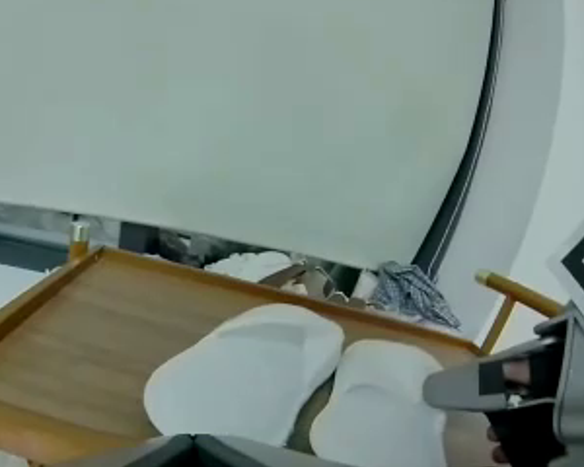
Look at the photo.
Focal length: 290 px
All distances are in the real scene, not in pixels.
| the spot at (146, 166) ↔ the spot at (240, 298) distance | 48.3 cm |
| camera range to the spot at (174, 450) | 7.5 cm |
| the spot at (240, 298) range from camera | 35.8 cm |
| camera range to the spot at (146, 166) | 65.9 cm |
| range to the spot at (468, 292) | 81.9 cm |
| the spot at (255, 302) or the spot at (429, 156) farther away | the spot at (429, 156) |
